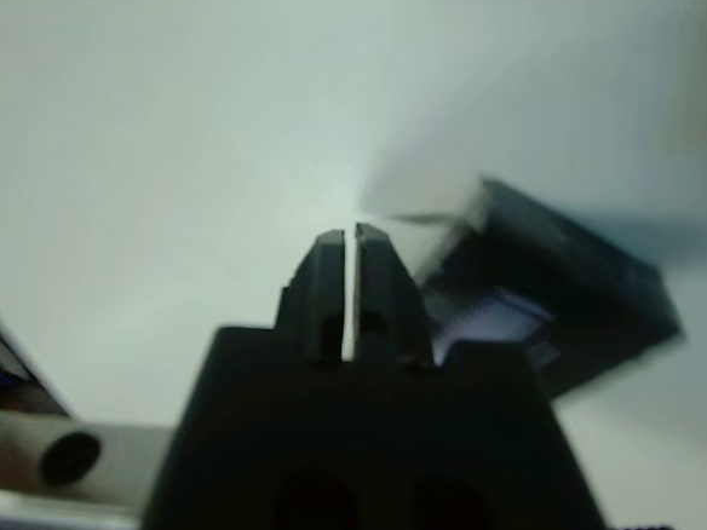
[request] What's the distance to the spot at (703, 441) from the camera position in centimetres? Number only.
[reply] 12.8
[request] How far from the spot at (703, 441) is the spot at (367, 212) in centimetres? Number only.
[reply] 15.1
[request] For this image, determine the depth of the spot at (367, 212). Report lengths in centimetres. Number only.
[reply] 13.3
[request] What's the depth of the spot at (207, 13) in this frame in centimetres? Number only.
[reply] 11.8
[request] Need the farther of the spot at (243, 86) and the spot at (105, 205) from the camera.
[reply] spot at (105, 205)
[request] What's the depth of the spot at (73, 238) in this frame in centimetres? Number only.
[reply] 22.5
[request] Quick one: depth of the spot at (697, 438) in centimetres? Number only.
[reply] 12.8
